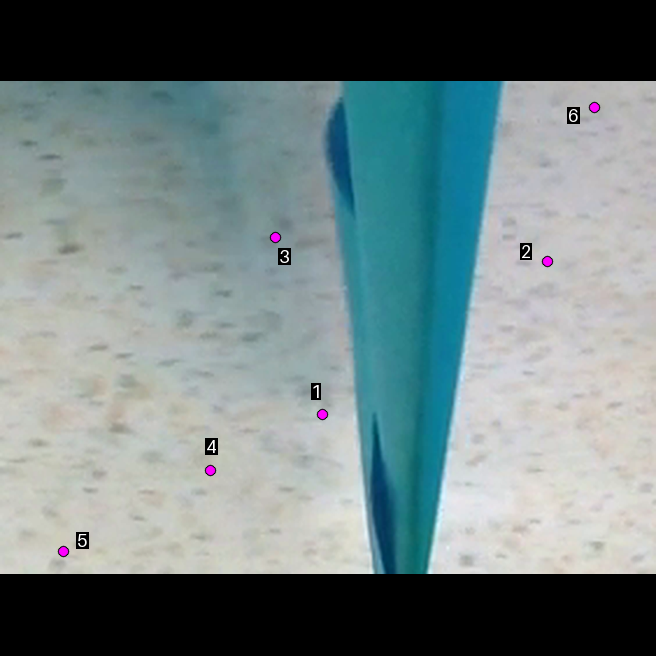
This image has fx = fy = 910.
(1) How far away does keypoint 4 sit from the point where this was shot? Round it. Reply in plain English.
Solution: 19 cm, roughly.
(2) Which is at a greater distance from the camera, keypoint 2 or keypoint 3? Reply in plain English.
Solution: Keypoint 2 is more distant.
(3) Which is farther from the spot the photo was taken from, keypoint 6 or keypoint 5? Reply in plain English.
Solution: Keypoint 6 is farther.
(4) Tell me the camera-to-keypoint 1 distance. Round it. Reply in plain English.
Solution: 20 cm from the camera.
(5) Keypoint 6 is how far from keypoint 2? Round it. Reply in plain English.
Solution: Around 4 cm.
